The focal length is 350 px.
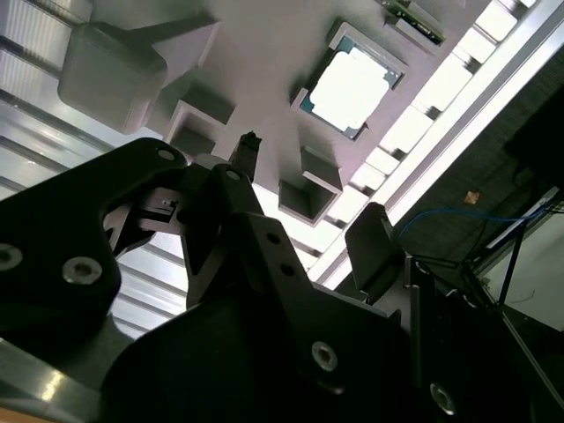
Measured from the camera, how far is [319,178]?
0.241 m

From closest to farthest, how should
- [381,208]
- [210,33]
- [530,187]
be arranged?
[381,208]
[210,33]
[530,187]

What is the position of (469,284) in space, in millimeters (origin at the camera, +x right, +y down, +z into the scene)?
(640, 249, 1175)

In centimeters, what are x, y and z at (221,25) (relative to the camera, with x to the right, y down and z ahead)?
(-3.9, -12.1, 22.6)

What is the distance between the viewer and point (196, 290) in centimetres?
10.5

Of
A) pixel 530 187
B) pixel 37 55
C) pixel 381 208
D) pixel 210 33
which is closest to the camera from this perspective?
pixel 381 208

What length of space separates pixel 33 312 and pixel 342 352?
5.5 cm

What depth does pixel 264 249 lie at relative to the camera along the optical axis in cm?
8.4

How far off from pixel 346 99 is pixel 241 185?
0.152 m

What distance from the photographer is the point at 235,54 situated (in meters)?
0.235

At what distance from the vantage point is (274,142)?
0.267m

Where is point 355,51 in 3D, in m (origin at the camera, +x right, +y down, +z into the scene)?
(0.048, -0.102, 0.222)

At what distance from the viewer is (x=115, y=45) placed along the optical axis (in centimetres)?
11.1

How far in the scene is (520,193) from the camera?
3.633ft

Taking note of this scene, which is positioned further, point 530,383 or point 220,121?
point 220,121

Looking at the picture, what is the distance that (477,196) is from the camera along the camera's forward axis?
1128 mm

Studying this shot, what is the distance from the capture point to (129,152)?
0.100m

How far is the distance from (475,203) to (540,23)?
1.032 m

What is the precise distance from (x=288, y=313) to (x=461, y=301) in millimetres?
67

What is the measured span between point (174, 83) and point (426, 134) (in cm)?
19.2

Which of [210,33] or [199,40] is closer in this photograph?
[199,40]

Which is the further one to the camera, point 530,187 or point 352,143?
point 530,187

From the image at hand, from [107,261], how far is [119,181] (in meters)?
0.028
